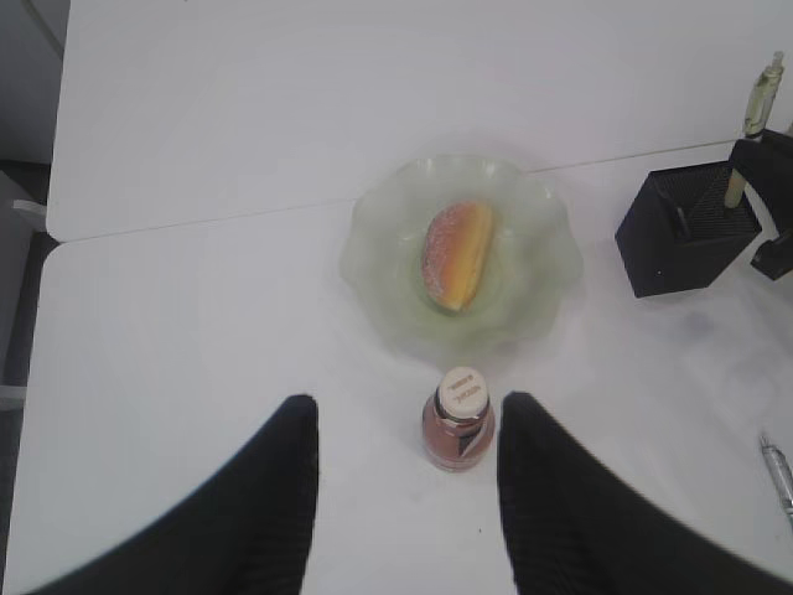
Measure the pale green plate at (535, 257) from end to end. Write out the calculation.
Actual span ≈ 21.2 cm
Opposite edges: (369, 316), (556, 198)
Span in the image = √((556 - 369)² + (316 - 198)²) = 221 px
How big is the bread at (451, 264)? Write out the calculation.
Actual span ≈ 10.6 cm
Opposite edges: (440, 304), (469, 201)
Span in the image = √((469 - 440)² + (304 - 201)²) = 107 px
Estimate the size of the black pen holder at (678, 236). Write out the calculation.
Actual span ≈ 12.5 cm
Opposite edges: (616, 238), (754, 217)
Span in the image = √((754 - 616)² + (238 - 217)²) = 140 px
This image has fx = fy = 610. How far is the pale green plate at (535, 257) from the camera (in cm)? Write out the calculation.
Distance = focal length × actual span / span in the image = 610 × 21.2 / 221 = 58.5 cm
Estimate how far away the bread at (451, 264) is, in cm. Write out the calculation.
Distance = focal length × actual span / span in the image = 610 × 10.6 / 107 = 60.4 cm
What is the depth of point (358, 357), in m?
0.576
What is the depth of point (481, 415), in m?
0.404
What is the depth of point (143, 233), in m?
0.651
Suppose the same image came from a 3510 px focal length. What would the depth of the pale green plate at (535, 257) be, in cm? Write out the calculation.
Distance = focal length × actual span / span in the image = 3510 × 21.2 / 221 = 336.7 cm
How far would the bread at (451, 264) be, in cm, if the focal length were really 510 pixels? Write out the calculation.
Distance = focal length × actual span / span in the image = 510 × 10.6 / 107 = 50.5 cm
